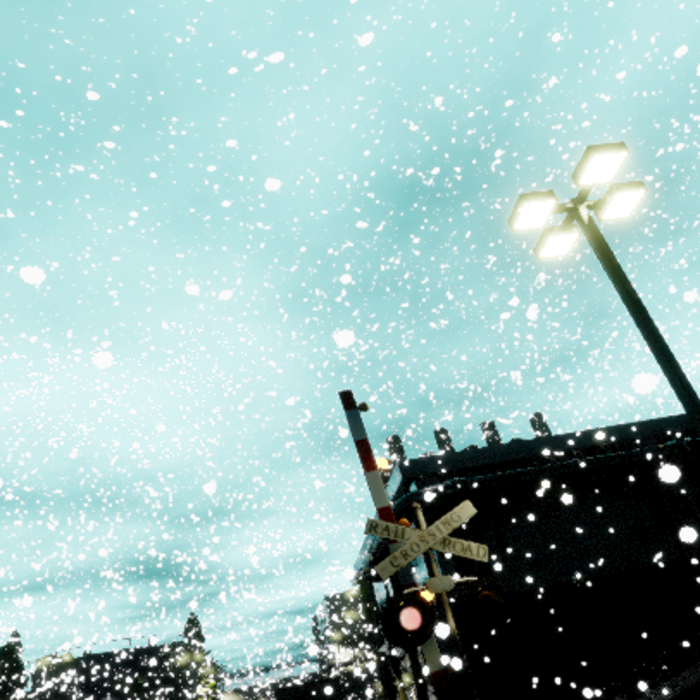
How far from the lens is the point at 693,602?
21128 mm

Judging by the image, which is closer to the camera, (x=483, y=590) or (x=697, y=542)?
(x=483, y=590)

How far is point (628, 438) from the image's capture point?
2396 centimetres

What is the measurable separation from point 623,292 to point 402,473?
13914mm

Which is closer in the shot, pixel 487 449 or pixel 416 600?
pixel 416 600

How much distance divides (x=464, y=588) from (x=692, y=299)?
5389mm

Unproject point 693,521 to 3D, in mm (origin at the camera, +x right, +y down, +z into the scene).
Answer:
(13879, 7203, 22567)

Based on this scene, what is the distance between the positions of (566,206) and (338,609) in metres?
68.7

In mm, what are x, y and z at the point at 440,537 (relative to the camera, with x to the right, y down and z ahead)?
(1423, 3059, 8584)

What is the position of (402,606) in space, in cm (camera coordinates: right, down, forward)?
(77, 386, 783)

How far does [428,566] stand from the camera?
27.6ft

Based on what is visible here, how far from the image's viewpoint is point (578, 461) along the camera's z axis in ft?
73.6

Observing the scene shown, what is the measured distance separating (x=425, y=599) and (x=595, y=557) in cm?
1700

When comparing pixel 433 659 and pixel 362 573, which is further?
pixel 362 573

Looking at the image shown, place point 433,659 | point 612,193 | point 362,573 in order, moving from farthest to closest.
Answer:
1. point 362,573
2. point 612,193
3. point 433,659

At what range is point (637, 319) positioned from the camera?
9512mm

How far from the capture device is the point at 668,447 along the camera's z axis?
23205 mm

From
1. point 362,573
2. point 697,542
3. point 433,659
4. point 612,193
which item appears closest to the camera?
point 433,659

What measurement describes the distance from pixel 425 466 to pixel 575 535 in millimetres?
6686

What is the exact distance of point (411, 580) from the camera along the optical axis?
8.28 m

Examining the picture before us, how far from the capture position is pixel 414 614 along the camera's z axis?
776 centimetres

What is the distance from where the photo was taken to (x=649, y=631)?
800 inches

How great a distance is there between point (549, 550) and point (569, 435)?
4.99 metres
